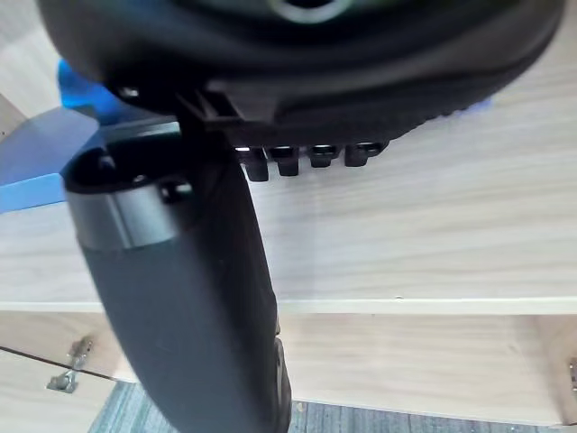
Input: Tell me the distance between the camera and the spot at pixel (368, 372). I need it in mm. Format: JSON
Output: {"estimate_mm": 471}
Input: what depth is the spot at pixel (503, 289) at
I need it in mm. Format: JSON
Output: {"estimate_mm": 123}
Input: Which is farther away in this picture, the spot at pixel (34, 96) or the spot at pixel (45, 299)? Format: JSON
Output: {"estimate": "spot at pixel (34, 96)"}
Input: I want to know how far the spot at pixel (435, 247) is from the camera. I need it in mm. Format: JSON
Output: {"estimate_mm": 145}
